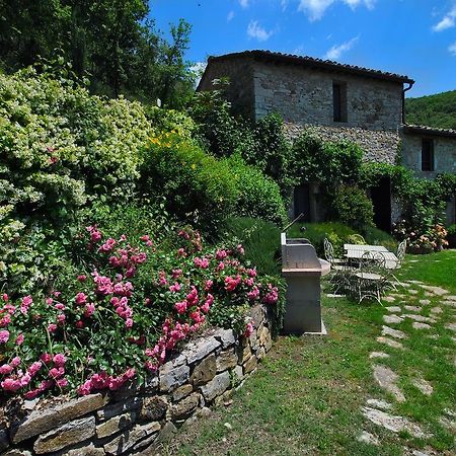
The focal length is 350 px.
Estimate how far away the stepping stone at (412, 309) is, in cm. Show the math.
Edges: (404, 307), (421, 309)
Physical size ≈ 30.2 cm
Size in the image = sqrt((421 - 404)^2 + (309 - 307)^2) = 17 px
Distance = focal length * physical size / size in the image = 350 * 30.2 / 17 = 621.8 cm
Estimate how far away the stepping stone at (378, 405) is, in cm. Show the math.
Edges: (366, 402), (391, 406)
Physical size ≈ 23.2 cm
Size in the image = sqrt((391 - 366)^2 + (406 - 402)^2) = 25 px
Distance = focal length * physical size / size in the image = 350 * 23.2 / 25 = 324.8 cm
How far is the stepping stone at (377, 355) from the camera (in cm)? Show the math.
Edges: (369, 355), (389, 355)
Physical size ≈ 24.1 cm
Size in the image = 389 - 369 = 20 px
Distance = focal length * physical size / size in the image = 350 * 24.1 / 20 = 421.8 cm
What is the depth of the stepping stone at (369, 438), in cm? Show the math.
Edges: (358, 436), (379, 442)
Physical size ≈ 17.1 cm
Size in the image = sqrt((379 - 358)^2 + (442 - 436)^2) = 22 px
Distance = focal length * physical size / size in the image = 350 * 17.1 / 22 = 272.0 cm
